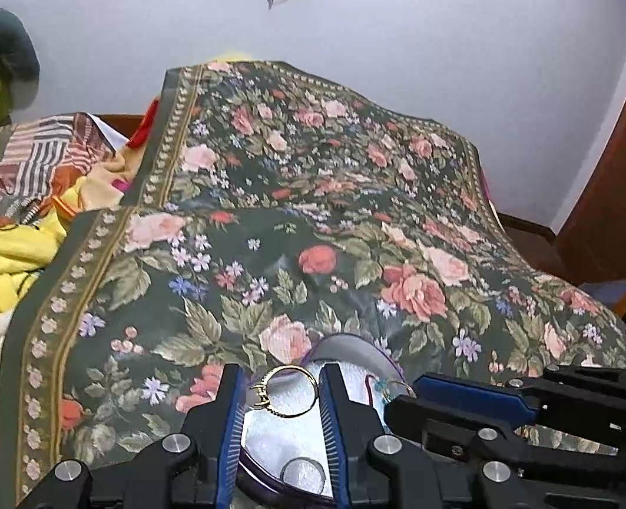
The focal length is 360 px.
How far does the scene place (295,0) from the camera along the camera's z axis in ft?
3.78

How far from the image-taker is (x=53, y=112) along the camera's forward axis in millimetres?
1204

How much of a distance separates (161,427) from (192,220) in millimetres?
168

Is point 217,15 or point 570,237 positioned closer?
point 217,15

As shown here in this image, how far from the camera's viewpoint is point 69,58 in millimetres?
1075

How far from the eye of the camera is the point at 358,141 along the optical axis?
26.70 inches

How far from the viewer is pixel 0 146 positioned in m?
0.64

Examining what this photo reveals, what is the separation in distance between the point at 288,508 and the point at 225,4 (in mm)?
1487

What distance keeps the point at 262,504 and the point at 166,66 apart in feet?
4.94

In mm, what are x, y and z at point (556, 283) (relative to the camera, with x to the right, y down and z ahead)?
(312, 29, 386)

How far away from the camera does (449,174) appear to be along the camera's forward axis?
77.1 cm

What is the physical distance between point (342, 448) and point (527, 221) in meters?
2.46

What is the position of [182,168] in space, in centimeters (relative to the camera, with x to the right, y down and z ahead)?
(-17.1, -11.7, 45.1)

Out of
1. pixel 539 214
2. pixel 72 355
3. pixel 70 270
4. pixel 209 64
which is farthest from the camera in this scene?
pixel 539 214

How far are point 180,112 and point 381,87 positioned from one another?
116.0 centimetres

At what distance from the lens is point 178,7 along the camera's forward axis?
1080mm

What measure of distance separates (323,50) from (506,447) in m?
1.50

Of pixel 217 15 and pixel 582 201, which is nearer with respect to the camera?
pixel 217 15

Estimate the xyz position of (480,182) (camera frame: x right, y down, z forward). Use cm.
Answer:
(42.0, -18.4, 83.0)

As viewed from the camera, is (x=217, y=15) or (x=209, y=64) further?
(x=217, y=15)

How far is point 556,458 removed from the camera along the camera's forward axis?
0.08 m

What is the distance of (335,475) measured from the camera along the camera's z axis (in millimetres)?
76

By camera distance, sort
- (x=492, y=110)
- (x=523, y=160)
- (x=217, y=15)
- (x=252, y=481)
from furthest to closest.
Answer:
(x=523, y=160), (x=492, y=110), (x=217, y=15), (x=252, y=481)
